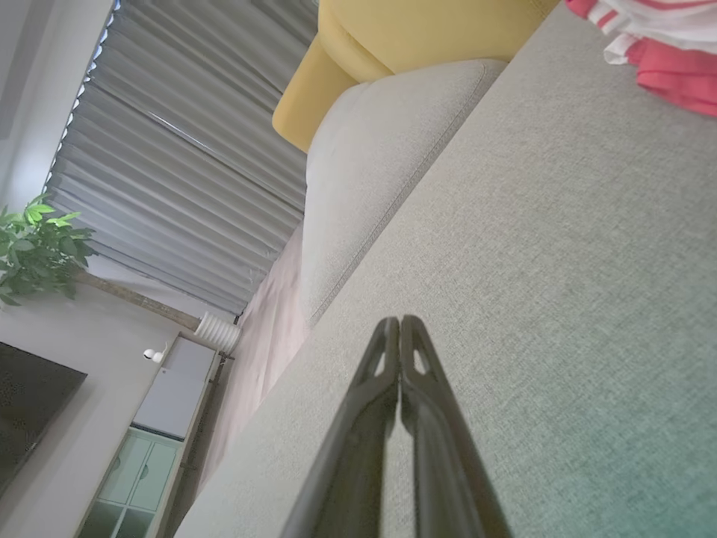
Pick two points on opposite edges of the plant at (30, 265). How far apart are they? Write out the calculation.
Physical size ≈ 75.9 cm
Opposite edges: (13, 304), (55, 210)
Size in the image = √((55 − 13)² + (304 − 210)²) = 103 px
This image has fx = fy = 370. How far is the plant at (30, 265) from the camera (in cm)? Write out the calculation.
Distance = focal length × physical size / size in the image = 370 × 75.9 / 103 = 272.7 cm
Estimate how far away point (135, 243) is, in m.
3.520
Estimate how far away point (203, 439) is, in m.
2.576
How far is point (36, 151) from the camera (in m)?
2.996
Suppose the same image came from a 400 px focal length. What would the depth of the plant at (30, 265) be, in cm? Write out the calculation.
Distance = focal length × physical size / size in the image = 400 × 75.9 / 103 = 294.8 cm
